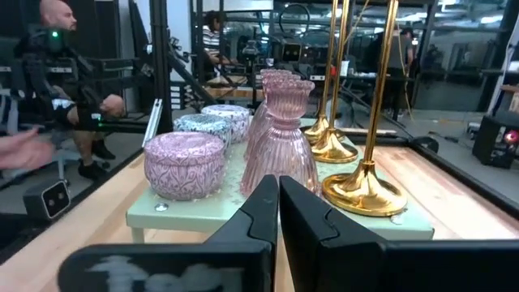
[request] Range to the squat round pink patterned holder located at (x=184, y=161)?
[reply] 185mm
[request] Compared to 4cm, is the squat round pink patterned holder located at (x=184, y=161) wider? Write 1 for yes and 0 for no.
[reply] 1
